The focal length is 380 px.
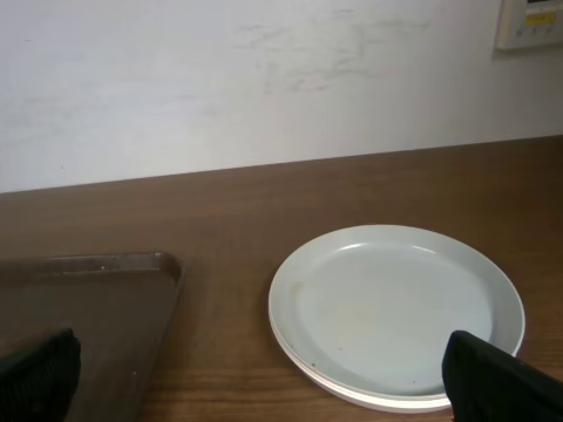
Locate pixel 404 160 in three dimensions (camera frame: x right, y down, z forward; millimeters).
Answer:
(187, -78, 593)

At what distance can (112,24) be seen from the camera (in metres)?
0.505

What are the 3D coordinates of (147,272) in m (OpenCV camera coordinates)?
(-0.145, 0.066, 0.403)

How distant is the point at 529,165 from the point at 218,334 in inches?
18.91

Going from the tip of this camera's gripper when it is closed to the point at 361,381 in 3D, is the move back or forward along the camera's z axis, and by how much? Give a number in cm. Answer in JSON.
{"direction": "forward", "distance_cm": 17.6}

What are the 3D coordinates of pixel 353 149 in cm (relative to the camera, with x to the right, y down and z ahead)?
(11.4, -9.8, 61.5)

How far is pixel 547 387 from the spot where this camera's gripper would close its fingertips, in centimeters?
5.8

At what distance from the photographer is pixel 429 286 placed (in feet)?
1.129

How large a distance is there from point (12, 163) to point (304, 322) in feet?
1.864

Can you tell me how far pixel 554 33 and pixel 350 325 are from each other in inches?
19.79

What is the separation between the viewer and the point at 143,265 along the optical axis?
408 mm

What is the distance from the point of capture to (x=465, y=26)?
0.528m

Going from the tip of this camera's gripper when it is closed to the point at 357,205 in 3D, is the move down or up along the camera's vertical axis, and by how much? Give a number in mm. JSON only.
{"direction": "up", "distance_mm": 41}

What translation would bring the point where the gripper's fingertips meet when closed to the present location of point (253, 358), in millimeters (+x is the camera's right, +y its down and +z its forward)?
(-16, 81, 203)

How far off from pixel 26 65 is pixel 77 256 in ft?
1.039

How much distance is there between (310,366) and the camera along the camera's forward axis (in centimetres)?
26.7

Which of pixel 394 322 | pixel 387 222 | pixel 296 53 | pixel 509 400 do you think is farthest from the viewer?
pixel 296 53

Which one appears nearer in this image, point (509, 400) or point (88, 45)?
point (509, 400)

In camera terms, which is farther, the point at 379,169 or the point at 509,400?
the point at 379,169

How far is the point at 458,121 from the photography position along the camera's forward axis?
59.7 centimetres

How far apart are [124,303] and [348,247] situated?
0.749 ft

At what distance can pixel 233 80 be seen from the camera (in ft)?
1.807

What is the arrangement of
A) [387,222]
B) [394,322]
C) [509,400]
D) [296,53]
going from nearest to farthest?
[509,400] → [394,322] → [387,222] → [296,53]

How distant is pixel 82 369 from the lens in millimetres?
298

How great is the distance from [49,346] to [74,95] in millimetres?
575

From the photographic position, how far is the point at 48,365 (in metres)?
0.079
